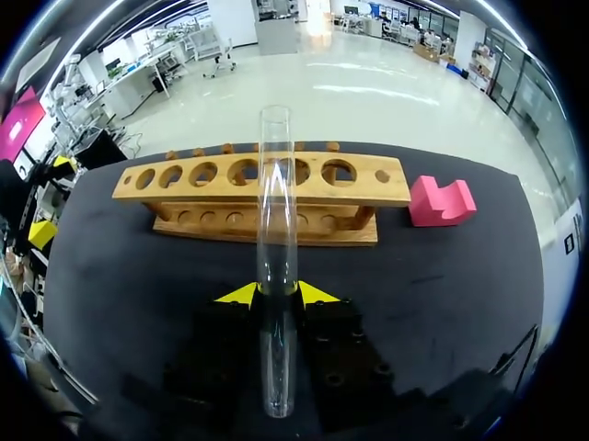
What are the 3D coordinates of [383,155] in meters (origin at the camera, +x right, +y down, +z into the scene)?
(0.133, -0.077, 0.226)

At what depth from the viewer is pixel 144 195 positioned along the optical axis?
123mm

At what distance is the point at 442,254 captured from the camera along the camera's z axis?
0.16 metres

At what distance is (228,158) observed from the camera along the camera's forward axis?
12.5cm

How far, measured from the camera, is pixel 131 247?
194 mm

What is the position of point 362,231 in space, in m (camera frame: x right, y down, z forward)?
(0.073, 0.017, 0.169)

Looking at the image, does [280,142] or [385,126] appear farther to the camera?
[385,126]

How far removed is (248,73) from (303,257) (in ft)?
9.84

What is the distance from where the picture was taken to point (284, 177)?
0.10m

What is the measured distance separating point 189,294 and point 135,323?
91 millimetres

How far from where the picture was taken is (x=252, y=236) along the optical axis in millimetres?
179

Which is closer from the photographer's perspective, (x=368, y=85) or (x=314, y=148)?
(x=314, y=148)

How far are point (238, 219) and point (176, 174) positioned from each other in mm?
75

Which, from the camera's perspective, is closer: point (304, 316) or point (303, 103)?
point (304, 316)

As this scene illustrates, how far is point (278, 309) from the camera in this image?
3.54 inches

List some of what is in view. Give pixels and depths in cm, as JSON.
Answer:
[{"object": "test tube", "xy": [277, 212], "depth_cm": 9.8}, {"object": "rack", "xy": [245, 193], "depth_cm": 11.1}]

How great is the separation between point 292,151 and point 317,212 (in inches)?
3.40

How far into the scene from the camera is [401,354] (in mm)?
117
